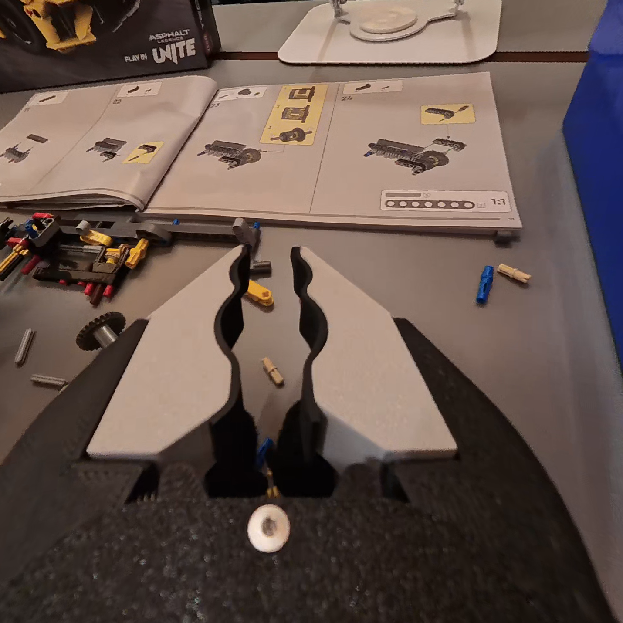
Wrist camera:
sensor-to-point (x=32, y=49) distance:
37.2 cm
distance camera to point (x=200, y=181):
27.4 cm
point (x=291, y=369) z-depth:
19.2 cm
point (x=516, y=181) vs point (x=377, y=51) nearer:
point (x=516, y=181)
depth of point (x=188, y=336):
8.7 cm
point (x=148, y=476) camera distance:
6.1 cm
